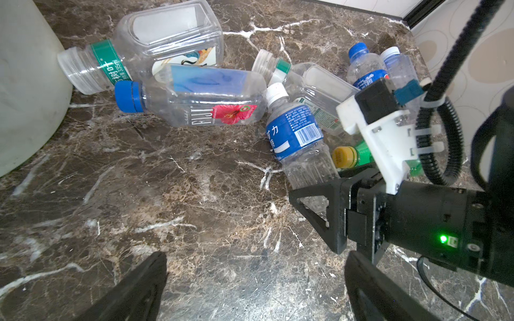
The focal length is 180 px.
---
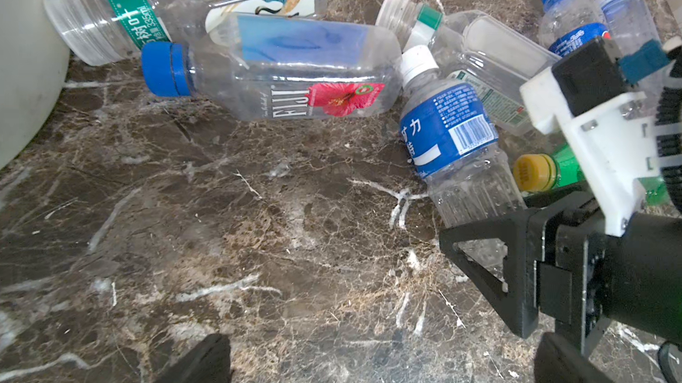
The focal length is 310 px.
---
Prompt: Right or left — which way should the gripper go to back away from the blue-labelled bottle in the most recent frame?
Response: left

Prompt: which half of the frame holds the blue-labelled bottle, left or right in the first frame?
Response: right

